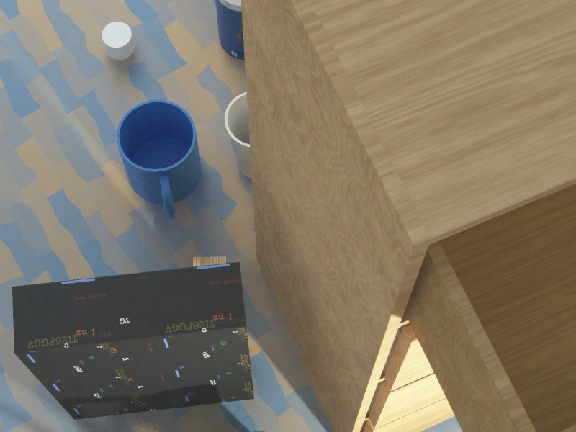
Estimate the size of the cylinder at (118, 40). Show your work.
Real size ≈ 4.5 cm
Edge pixels: (113, 22), (123, 58)
Apparent size = √((123 − 113)² + (58 − 22)²) = 37 px
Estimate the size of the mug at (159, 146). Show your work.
Real size ≈ 12.5 cm
Edge pixels: (145, 101), (177, 201)
Apparent size = √((177 − 145)² + (201 − 101)²) = 105 px
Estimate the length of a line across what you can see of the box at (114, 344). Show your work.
Real size ≈ 19.5 cm
Edge pixels: (17, 355), (246, 330)
Apparent size = √((246 − 17)² + (355 − 330)²) = 230 px
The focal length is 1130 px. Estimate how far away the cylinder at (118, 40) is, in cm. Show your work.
Distance from the camera = focal length × real size ÷ apparent size = 1130 × 4.5 ÷ 37 = 137.4 cm
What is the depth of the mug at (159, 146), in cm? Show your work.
Distance from the camera = focal length × real size ÷ apparent size = 1130 × 12.5 ÷ 105 = 134.5 cm
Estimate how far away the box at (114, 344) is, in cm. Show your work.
Distance from the camera = focal length × real size ÷ apparent size = 1130 × 19.5 ÷ 230 = 95.8 cm
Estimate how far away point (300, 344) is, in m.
1.213
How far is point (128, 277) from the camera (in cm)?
97.3
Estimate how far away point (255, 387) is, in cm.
124.1
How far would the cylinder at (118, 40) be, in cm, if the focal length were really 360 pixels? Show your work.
Distance from the camera = focal length × real size ÷ apparent size = 360 × 4.5 ÷ 37 = 43.8 cm
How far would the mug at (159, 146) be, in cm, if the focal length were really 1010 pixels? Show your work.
Distance from the camera = focal length × real size ÷ apparent size = 1010 × 12.5 ÷ 105 = 120.2 cm
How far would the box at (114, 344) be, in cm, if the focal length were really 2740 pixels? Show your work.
Distance from the camera = focal length × real size ÷ apparent size = 2740 × 19.5 ÷ 230 = 232.3 cm
